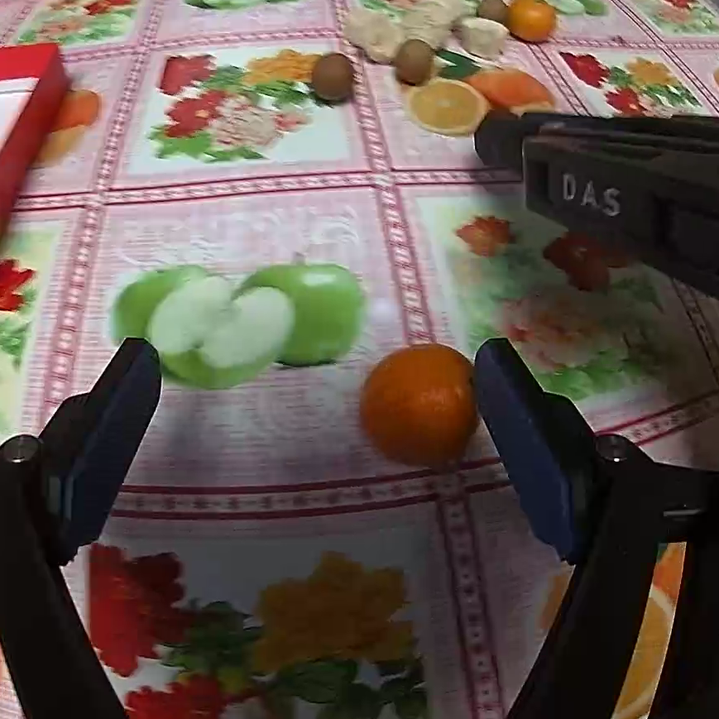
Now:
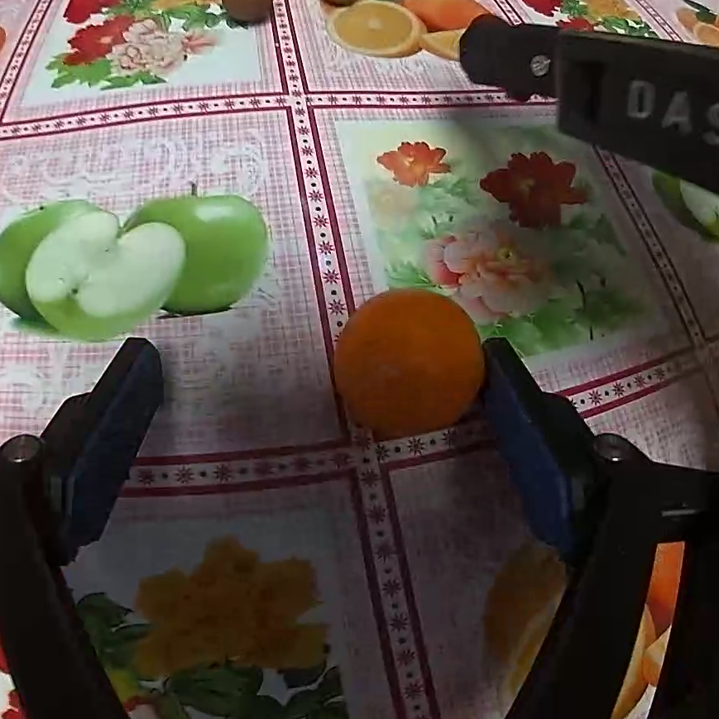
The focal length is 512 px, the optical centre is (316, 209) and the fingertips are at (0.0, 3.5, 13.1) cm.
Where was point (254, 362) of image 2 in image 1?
[358, 407]
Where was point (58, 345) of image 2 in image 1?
[185, 392]
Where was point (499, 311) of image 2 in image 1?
[557, 362]
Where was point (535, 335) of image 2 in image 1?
[587, 381]
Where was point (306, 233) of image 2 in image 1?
[397, 298]
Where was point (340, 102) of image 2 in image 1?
[420, 179]
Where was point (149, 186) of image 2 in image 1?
[257, 254]
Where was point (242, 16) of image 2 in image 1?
[328, 95]
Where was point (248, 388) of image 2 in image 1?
[353, 428]
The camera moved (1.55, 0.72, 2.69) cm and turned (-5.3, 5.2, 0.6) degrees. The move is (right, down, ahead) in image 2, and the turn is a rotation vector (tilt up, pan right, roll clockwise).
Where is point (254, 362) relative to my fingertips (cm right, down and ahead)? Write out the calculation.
Same point in image 1: (358, 407)
Lens distortion: too large to triangulate
Estimated depth ≈ 12.6 cm
Right of the camera ≈ -1.6 cm
Down from the camera ≈ 3.9 cm
Offset = (right, down, depth) − fingertips = (-1.6, 3.9, 12.6) − (0.0, 3.5, 13.1) = (-1.6, 0.4, -0.5) cm
Between the fingers? yes
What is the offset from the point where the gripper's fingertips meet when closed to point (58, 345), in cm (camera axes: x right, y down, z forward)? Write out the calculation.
Same point in image 1: (185, 392)
Lens distortion: too large to triangulate
Estimated depth ≈ 12.3 cm
Right of the camera ≈ -7.0 cm
Down from the camera ≈ 3.7 cm
Offset = (right, down, depth) − fingertips = (-7.0, 3.7, 12.3) − (0.0, 3.5, 13.1) = (-7.0, 0.2, -0.8) cm
Between the fingers? no
